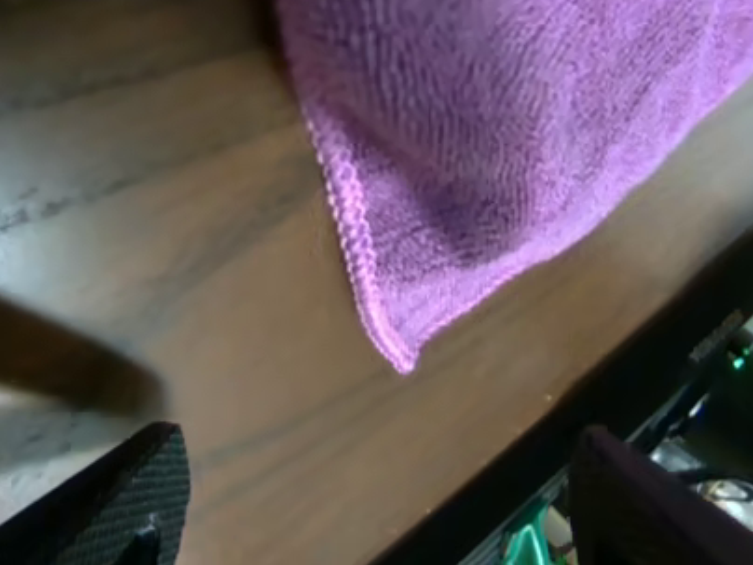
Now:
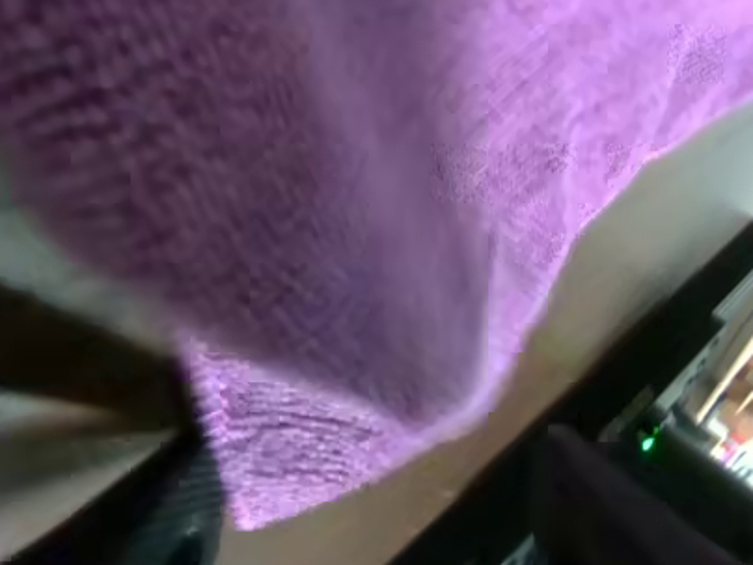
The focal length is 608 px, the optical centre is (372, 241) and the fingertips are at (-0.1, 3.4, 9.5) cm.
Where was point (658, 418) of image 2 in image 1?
[748, 341]
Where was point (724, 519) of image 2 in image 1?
out of view
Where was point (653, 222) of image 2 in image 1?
[752, 139]
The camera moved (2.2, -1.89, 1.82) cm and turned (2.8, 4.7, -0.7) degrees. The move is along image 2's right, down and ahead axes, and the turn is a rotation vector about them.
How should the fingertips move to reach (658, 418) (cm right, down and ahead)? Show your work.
Match in image 1: (748, 341)
Lens distortion: small
Without the rotation = (748, 341) rotated by (-2.8, -4.7, 0.7) degrees = (684, 371)
Parallax in y = 371 − 418 = -47 px
Pixels from centre = 371 − 241 = 130 px
Depth = (focal length × move down − pixels from centre × move ahead) ÷ parallax = (608 × (-1.89) − 130 × 1.82) ÷ (-47) = (-1149.12 − 236.6) ÷ (-47) = -1385.72 ÷ (-47) = 29.5 cm
Right of the camera ≈ 14.1 cm
Down from the camera ≈ 8.7 cm
From the fingertips = (right, down, depth) − fingertips = (14.1, 8.7, 29.5) − (-0.1, 3.4, 9.5) = (14.2, 5.3, 20.0) cm
Would closing now pinch that exact spot? no
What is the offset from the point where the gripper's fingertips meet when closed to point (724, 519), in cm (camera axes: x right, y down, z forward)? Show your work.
Match in image 1: out of view, so can't triangulate
Depth by eye ≈ 26.3 cm
Right of the camera ≈ 15.4 cm
Down from the camera ≈ 12.2 cm
From the fingertips = (right, down, depth) − fingertips = (15.4, 12.2, 26.3) − (-0.1, 3.4, 9.5) = (15.5, 8.8, 16.8) cm
Would closing now pinch that exact spot? no
